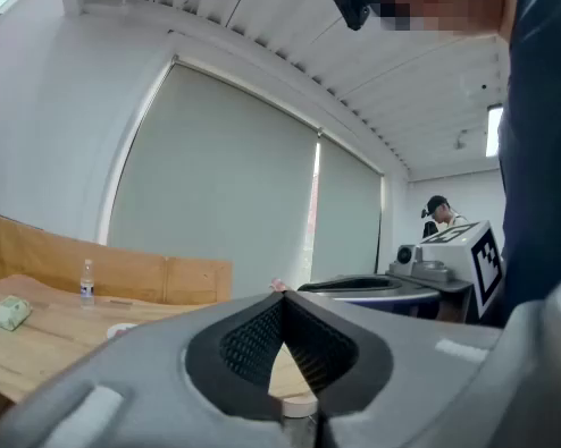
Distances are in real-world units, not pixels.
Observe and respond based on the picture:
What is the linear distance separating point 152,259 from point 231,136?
1150mm

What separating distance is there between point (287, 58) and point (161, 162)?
1.62 meters

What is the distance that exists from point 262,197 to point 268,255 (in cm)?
53.9

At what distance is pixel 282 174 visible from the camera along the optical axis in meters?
1.68

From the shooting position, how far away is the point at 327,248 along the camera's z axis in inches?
78.86

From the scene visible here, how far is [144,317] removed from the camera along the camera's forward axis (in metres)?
0.65

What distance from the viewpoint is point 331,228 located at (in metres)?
2.04

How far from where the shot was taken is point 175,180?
1150 millimetres

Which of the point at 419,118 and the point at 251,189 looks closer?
the point at 251,189

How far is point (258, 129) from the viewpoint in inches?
60.39

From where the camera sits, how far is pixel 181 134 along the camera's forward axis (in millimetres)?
1155

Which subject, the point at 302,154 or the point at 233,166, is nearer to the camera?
the point at 233,166

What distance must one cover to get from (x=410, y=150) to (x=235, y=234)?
3.29 m

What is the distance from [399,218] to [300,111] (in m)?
2.67

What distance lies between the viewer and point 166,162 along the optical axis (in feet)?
3.63

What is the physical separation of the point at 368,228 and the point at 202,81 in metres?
2.92

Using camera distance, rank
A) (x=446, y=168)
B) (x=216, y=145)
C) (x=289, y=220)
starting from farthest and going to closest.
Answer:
1. (x=446, y=168)
2. (x=289, y=220)
3. (x=216, y=145)

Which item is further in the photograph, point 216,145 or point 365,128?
point 365,128

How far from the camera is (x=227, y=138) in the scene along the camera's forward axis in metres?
1.37

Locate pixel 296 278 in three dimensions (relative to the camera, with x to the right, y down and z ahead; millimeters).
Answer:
(168, 573, 1755)

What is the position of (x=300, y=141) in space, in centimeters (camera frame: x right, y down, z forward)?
(22.4, -95.7, 182.7)

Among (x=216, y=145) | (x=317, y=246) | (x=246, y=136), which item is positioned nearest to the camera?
(x=216, y=145)

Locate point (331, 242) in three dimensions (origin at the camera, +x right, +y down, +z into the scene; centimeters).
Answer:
(61.7, 22.8, 204.3)
